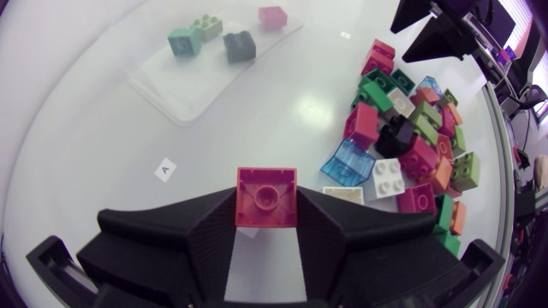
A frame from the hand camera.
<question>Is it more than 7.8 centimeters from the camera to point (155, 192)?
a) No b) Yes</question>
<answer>b</answer>
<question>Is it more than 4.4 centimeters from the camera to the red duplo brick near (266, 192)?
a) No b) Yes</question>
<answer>b</answer>
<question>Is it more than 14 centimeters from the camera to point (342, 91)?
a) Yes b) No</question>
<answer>a</answer>
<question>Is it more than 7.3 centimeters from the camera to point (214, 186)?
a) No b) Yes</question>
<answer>b</answer>
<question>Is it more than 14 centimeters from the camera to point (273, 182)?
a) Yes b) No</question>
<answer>b</answer>
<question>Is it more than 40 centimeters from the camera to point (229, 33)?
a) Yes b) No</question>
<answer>b</answer>
